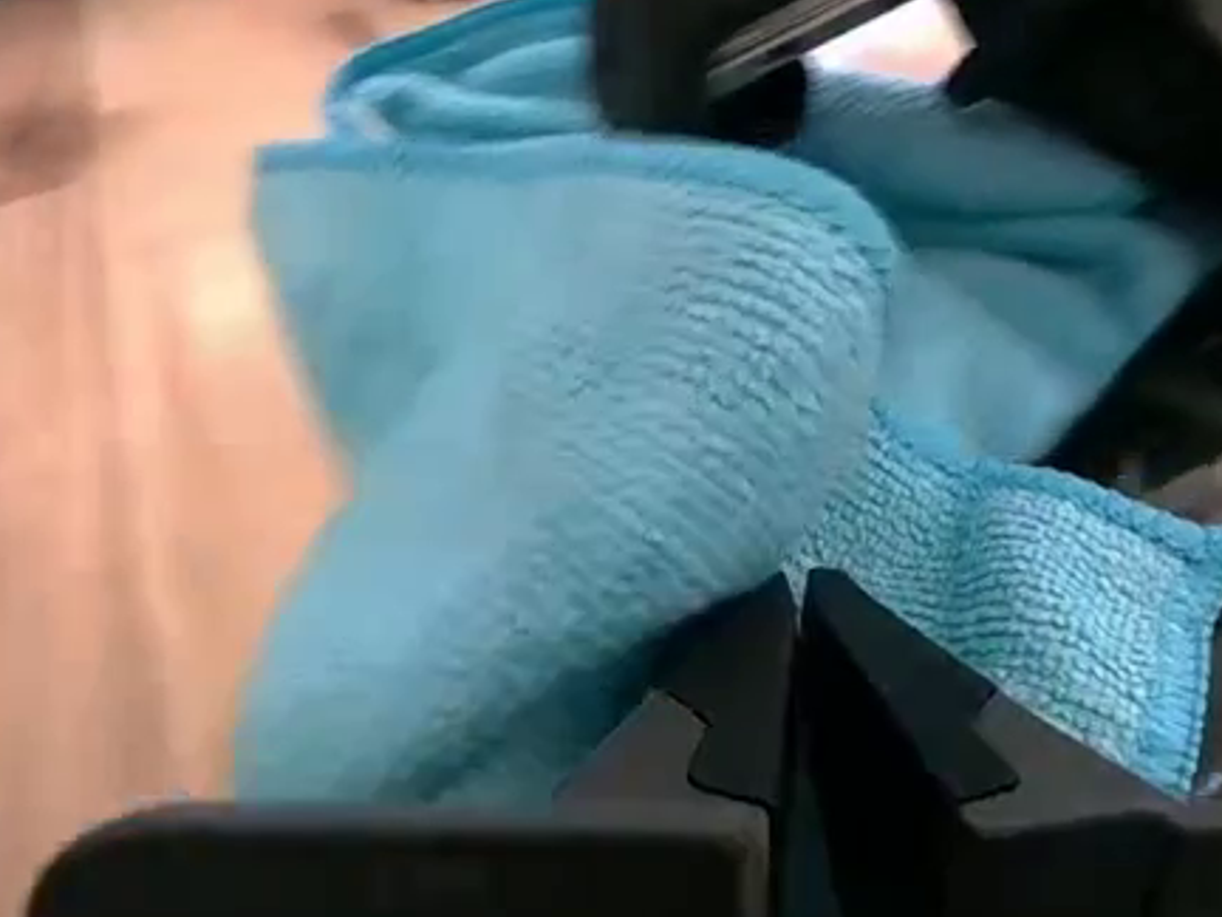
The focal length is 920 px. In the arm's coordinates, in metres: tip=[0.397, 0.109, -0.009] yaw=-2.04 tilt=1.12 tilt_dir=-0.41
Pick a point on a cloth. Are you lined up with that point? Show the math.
Cloth: pixel (697, 363)
Where the gripper would land if lowered vertically: (817, 621)
Gap right in the image: about -0.010 m
Gap up in the image: about 0.009 m
Image right, in the arm's axes = (cos(yaw), sin(yaw)) = (cos(-2.04), sin(-2.04)) = (-0.452, -0.892)
Image up, in the arm's axes = (-sin(yaw), cos(yaw)) = (0.892, -0.452)
Move = gap right * image right + gap up * image up = -0.010 * (-0.452, -0.892) + 0.009 * (0.892, -0.452) = (0.013, 0.005) m
New position = tip + move = (0.397, 0.109) + (0.013, 0.005) = (0.410, 0.114) m
Distance to move = sqrt(0.013^2 + 0.005^2) = 0.014 m
Lined up (within 0.02 m)? 0.014 < 0.02, so yes
